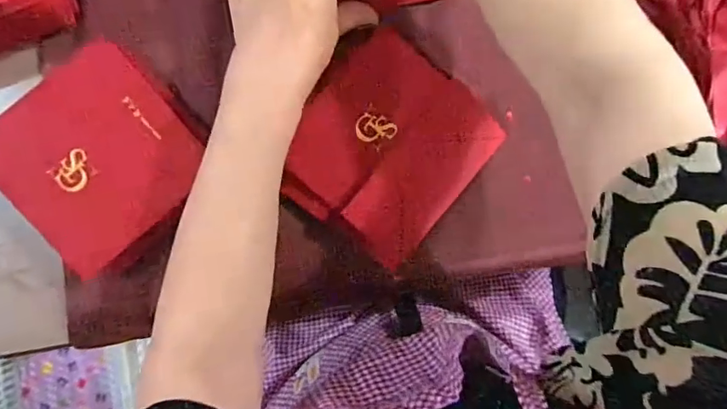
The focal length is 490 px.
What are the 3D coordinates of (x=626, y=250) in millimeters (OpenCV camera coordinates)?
(132, 23, 245)

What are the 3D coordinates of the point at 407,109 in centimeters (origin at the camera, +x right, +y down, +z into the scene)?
(3.7, -8.0, 41.0)

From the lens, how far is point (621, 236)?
24.9 cm

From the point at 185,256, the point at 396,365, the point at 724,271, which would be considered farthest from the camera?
the point at 396,365

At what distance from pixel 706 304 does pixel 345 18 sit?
1.021 feet

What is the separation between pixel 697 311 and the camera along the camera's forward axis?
0.214 m

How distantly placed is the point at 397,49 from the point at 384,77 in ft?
0.082

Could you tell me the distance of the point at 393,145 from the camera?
41.4 cm

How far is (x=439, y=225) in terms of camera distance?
421 mm

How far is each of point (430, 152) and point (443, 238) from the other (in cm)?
7.5

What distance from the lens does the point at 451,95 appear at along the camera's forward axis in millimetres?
405

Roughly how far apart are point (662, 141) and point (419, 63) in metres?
0.202

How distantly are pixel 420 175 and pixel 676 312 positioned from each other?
9.02 inches

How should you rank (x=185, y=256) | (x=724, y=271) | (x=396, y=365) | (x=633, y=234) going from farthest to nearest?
(x=396, y=365) > (x=185, y=256) > (x=633, y=234) > (x=724, y=271)

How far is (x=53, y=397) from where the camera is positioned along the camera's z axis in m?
1.154

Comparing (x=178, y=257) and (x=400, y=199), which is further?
(x=400, y=199)

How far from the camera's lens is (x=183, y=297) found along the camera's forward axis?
324mm

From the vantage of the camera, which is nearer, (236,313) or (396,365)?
(236,313)

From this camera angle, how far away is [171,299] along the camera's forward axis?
324 mm

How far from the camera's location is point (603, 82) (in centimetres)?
27.5

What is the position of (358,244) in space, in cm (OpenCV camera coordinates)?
(-0.4, 3.4, 41.6)

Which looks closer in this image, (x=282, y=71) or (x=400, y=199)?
(x=282, y=71)

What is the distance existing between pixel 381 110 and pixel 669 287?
251mm
